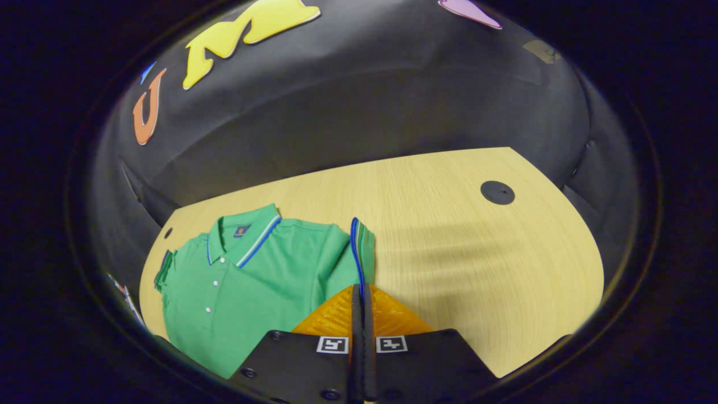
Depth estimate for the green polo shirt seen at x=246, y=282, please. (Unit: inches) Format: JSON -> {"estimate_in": 6.9}
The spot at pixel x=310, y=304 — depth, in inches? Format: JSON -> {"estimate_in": 5.7}
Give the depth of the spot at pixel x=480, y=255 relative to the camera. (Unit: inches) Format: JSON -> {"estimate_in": 5.9}
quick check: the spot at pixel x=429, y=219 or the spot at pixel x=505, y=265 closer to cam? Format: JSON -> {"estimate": "spot at pixel x=505, y=265"}
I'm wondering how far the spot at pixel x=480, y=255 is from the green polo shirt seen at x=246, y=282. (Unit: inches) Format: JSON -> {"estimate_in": 10.7}
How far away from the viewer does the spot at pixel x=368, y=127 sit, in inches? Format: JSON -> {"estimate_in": 11.4}
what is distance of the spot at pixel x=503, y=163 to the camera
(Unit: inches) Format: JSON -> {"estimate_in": 9.9}
